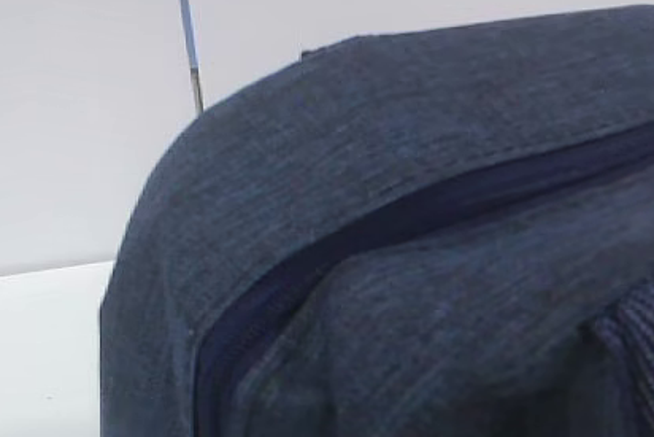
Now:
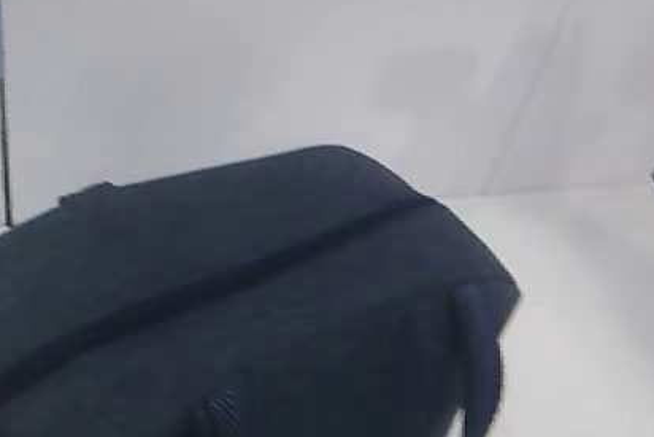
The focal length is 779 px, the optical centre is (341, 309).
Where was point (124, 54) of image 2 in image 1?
[325, 12]
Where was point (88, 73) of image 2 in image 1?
[284, 43]
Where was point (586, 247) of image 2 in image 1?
out of view
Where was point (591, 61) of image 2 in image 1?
out of view
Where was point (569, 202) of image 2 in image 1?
out of view
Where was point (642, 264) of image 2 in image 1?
out of view
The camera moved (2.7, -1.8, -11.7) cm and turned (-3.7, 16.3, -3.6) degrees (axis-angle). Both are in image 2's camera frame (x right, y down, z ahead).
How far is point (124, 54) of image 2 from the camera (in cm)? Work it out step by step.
Same point in image 1: (325, 12)
Lens distortion: small
Without the rotation = (325, 12) rotated by (3.7, -16.3, 3.6) degrees = (114, -70)
Shift in y = -70 - 54 = -124 px
Pixels from centre = -70 - 309 = -379 px
Depth = (focal length × move down - pixels from centre × move ahead) / shift = (779 × (-1.8) - (-379) × (-11.7)) / (-124) = (-1402.2 - 4434.3) / (-124) = -5836.5 / (-124) = 47.1 cm
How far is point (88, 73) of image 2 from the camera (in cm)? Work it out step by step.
Same point in image 1: (284, 43)
Lens distortion: small
Without the rotation = (284, 43) rotated by (3.7, -16.3, 3.6) degrees = (66, -44)
Shift in y = -44 - 73 = -117 px
Pixels from centre = -44 - 309 = -353 px
Depth = (focal length × move down - pixels from centre × move ahead) / shift = (779 × (-1.8) - (-353) × (-11.7)) / (-117) = (-1402.2 - 4130.1) / (-117) = -5532.3 / (-117) = 47.3 cm
